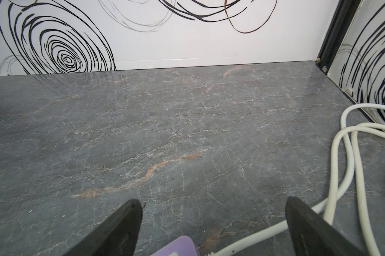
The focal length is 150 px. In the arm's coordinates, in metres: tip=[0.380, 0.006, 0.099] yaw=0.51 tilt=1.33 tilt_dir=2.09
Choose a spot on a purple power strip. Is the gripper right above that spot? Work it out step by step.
Purple power strip: pixel (175, 246)
Where the gripper would land: (217, 244)
Gap right in the image ≈ -0.042 m
Gap up in the image ≈ -0.002 m
Image right, in the arm's axes = (cos(yaw), sin(yaw)) = (cos(0.51), sin(0.51)) = (0.873, 0.488)
Image up, in the arm's axes = (-sin(yaw), cos(yaw)) = (-0.488, 0.873)
Move = gap right × image right + gap up × image up = -0.042 × (0.873, 0.488) + (-0.002) × (-0.488, 0.873) = (-0.036, -0.022) m
New position = tip + move = (0.380, 0.006) + (-0.036, -0.022) = (0.344, -0.016) m
Length of the move = √((-0.036)² + (-0.022)²) = 0.042 m
Lined up (within 0.02 m)? 0.042 ≥ 0.02, so no
